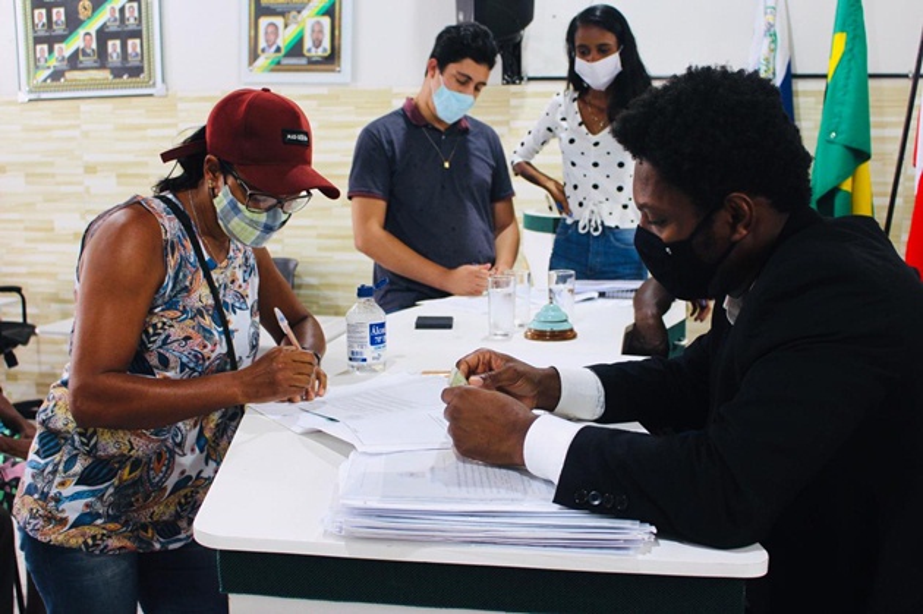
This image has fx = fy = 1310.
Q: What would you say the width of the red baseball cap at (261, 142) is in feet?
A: 0.5
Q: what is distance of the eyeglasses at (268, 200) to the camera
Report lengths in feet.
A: 7.2
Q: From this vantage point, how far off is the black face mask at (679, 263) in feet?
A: 6.1
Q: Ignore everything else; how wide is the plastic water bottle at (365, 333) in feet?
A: 0.2
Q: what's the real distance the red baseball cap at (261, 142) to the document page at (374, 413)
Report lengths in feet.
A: 1.6
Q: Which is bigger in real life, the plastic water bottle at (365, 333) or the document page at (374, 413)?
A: document page
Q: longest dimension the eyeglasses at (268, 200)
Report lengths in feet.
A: 0.5
